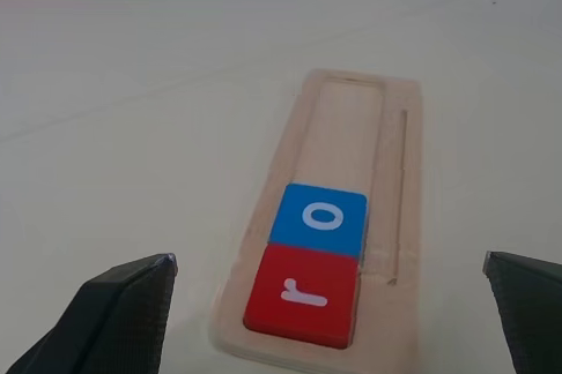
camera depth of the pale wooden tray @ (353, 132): 8.4 inches.
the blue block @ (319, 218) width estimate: 1.2 inches.
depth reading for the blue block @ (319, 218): 6.4 inches.
